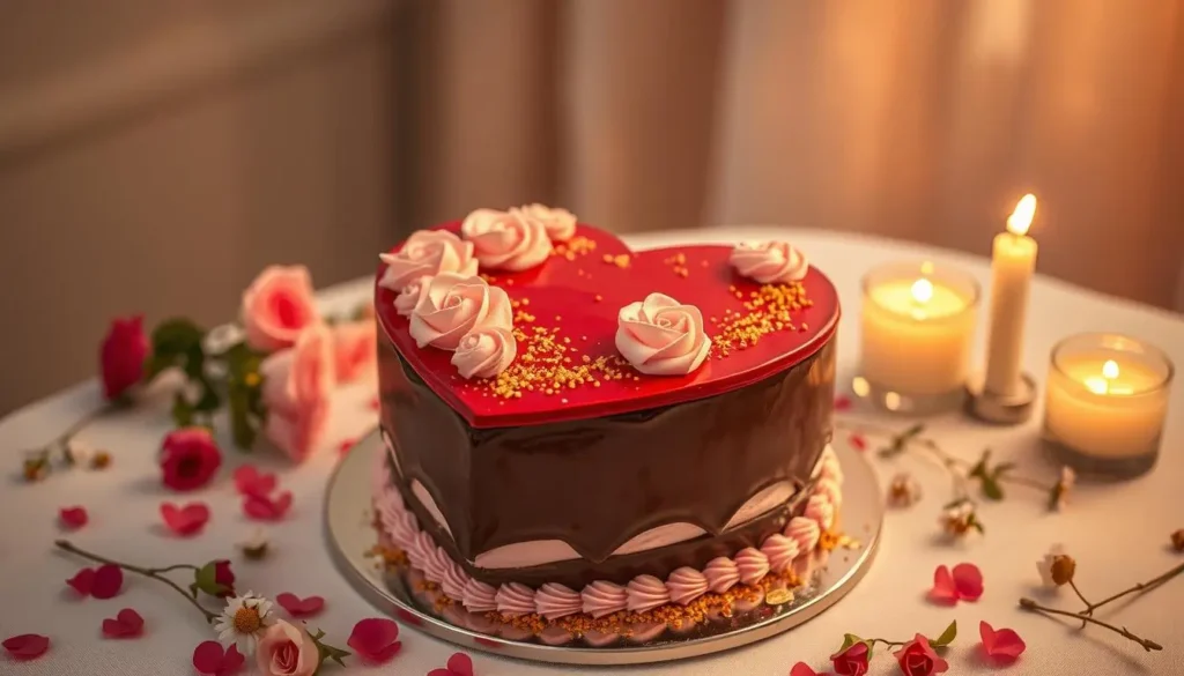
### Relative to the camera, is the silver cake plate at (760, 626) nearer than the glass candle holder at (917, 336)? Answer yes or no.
yes

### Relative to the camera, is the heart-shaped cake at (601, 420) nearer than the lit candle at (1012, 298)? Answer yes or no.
yes

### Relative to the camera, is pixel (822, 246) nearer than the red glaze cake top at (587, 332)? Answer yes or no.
no

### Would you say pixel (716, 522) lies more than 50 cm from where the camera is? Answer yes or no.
yes

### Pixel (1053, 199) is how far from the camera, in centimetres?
128.3 cm

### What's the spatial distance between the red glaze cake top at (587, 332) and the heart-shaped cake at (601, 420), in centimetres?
6.5 cm

